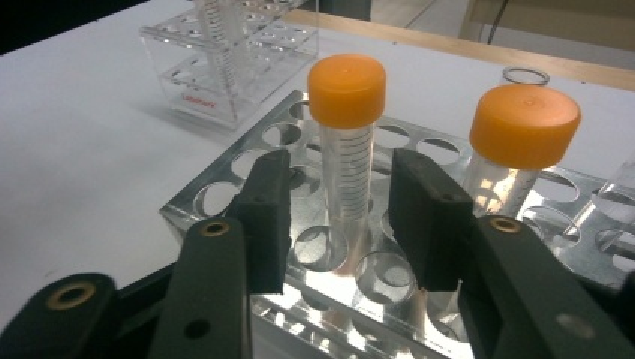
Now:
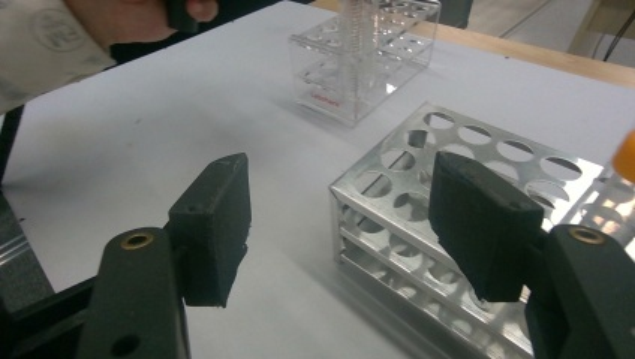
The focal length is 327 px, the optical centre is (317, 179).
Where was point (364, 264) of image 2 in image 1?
hidden
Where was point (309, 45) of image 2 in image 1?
[166, 38]
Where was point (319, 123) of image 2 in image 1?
[196, 129]
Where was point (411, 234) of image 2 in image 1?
hidden
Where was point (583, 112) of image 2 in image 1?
[467, 91]
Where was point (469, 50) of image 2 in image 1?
[358, 37]
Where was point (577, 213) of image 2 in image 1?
hidden
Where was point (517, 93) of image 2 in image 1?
[406, 77]
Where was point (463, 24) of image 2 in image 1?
[367, 21]
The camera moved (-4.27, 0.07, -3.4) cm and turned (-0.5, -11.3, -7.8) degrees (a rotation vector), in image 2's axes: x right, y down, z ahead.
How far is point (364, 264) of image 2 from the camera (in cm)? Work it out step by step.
Match in image 1: hidden, so can't triangulate
Estimated depth ~ 20.5 cm
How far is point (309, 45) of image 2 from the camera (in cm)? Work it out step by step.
Match in image 1: (166, 38)
Lens distortion: small
With the camera's turn undone = (166, 38) rotated by (0.5, 11.3, 7.8) degrees = (257, 29)
Shift in x = 257 - 309 = -52 px
Pixels from centre = 257 - 317 = -60 px
Depth = (focal length * move right - pixels from centre * move ahead) / shift = (327 * (-4.27) - (-60) * (-3.4)) / (-52) = (-1396.29 - 204) / (-52) = -1600.29 / (-52) = 30.8 cm
